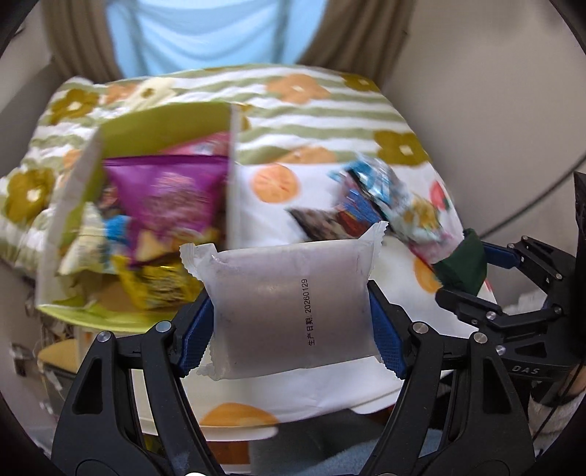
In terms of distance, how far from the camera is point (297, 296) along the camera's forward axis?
3.98 inches

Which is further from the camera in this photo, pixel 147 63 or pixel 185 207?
pixel 147 63

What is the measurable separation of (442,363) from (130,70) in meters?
1.706

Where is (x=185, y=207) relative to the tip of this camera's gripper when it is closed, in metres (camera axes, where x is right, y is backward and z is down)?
(-0.105, -0.074, -0.052)

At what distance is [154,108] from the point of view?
10.68 inches

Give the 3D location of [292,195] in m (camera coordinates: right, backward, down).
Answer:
(-0.001, -0.367, -0.047)

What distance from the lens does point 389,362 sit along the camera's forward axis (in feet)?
0.243

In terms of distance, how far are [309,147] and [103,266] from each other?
0.646 meters

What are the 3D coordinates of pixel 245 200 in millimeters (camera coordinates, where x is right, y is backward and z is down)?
(-75, -349, -38)

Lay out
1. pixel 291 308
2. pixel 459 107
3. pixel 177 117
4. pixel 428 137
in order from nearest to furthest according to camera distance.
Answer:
1. pixel 291 308
2. pixel 177 117
3. pixel 459 107
4. pixel 428 137

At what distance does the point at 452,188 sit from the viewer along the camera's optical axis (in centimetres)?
79.7

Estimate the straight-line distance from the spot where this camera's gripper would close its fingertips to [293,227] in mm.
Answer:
209

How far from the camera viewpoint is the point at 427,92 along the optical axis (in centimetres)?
82.4

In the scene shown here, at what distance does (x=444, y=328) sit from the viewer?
0.917 ft

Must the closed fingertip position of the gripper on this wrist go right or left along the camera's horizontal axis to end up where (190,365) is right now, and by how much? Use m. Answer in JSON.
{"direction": "left", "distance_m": 0.038}

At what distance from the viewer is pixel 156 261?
0.687 ft

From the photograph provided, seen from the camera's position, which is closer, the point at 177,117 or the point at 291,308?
the point at 291,308

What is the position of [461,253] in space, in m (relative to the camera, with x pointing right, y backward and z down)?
(0.140, -0.148, 0.024)

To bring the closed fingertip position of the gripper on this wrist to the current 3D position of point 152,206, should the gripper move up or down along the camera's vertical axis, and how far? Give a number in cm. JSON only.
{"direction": "up", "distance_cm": 5.2}

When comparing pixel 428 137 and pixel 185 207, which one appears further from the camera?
pixel 428 137

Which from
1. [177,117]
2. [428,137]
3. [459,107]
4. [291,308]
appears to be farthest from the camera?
[428,137]

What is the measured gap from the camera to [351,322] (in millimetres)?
102

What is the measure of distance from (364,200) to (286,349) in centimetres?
24.7

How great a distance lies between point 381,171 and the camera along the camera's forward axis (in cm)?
33.7

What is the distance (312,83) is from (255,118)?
40.8 centimetres

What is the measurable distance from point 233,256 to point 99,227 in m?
0.241

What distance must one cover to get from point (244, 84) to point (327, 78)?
0.421 meters
